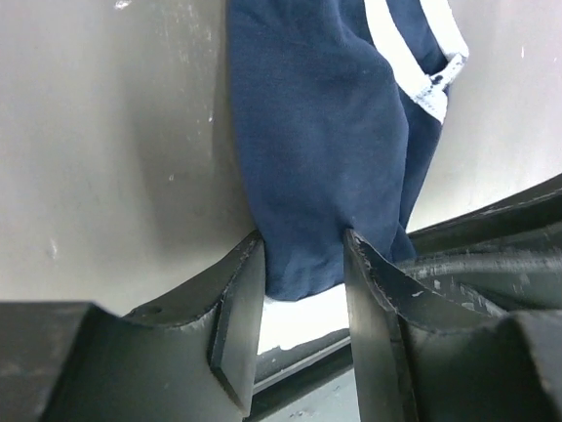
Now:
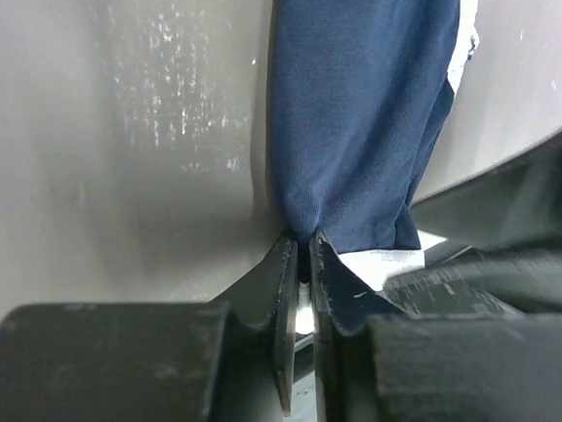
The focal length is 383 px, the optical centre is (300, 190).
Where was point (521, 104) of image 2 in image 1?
[530, 120]
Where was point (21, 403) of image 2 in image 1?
on the gripper
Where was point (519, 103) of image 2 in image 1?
[527, 119]
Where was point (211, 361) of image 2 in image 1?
on the gripper
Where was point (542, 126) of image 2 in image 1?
[561, 140]
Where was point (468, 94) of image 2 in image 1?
[461, 117]
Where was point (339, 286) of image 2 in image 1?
on the gripper
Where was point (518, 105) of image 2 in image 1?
[526, 121]
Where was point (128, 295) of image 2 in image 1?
hidden
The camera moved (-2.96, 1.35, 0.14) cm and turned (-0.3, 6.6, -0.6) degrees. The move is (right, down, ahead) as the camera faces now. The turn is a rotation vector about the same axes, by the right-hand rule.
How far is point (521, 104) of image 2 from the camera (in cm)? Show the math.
In image 1: (530, 120)
Lens distortion: small
Corrected for the turn = (530, 120) rotated by (0.3, -6.6, 0.6) degrees = (474, 124)
Parallax in x = 474 - 521 = -47 px
Pixels from centre = 474 - 300 = 174 px
Depth = (focal length · move right - pixels from centre · move ahead) / parallax = (383 · (-2.96) - 174 · 0.14) / (-47) = (-1133.68 - 24.36) / (-47) = -1158.04 / (-47) = 24.6 cm
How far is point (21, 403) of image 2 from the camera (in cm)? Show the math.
In image 1: it moves with the camera, so can't triangulate
Estimated depth ≈ 3.0 cm
